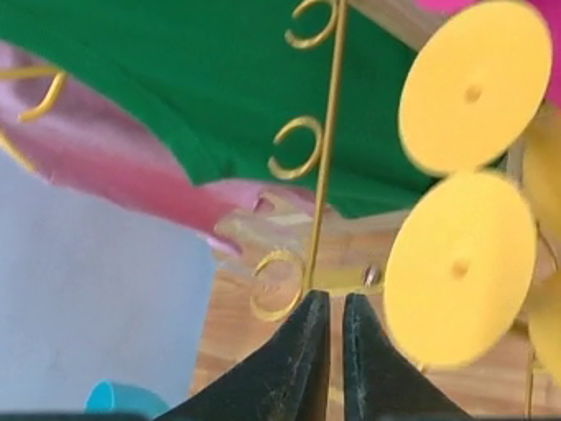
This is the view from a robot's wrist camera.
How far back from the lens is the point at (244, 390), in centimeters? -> It's roughly 8.9 centimeters from the lens.
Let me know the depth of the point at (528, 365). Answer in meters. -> The point at (528, 365) sits about 0.541 meters away.
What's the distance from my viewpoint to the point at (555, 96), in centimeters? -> Approximately 33.8 centimeters.
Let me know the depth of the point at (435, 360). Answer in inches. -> Approximately 8.7 inches.
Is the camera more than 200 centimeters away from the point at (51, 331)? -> No
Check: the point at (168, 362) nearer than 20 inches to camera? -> No
